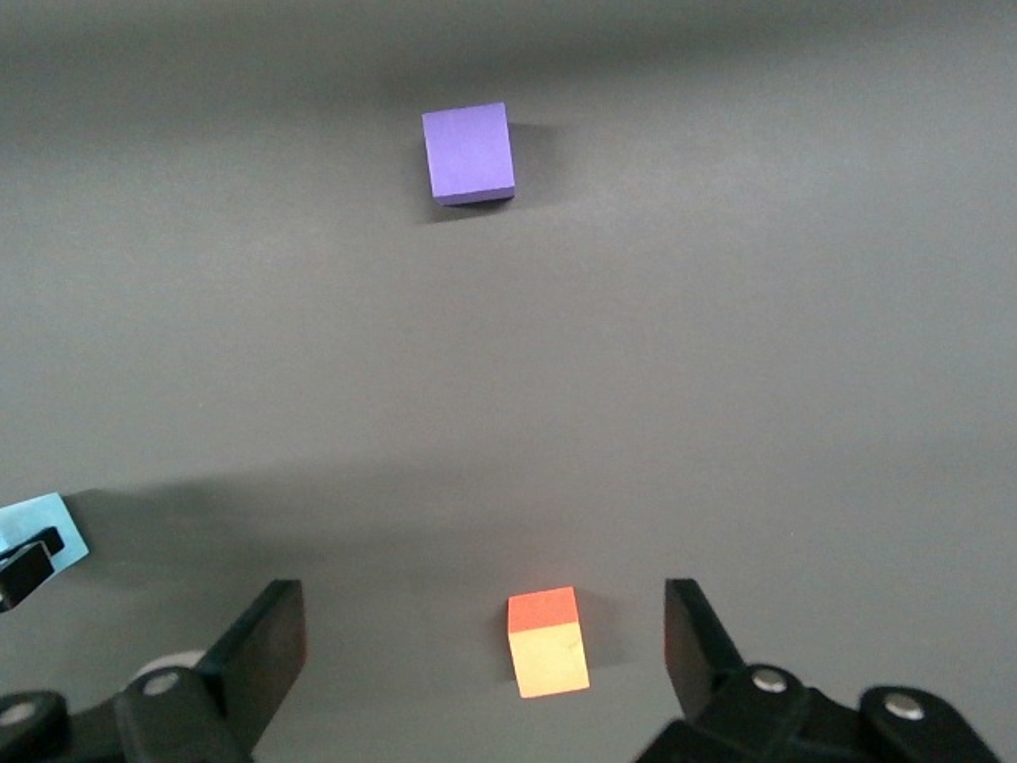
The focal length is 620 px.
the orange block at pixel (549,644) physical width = 6.3 centimetres.
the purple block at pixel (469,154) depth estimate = 45.4 centimetres.
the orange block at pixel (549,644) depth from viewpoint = 51.7 centimetres.
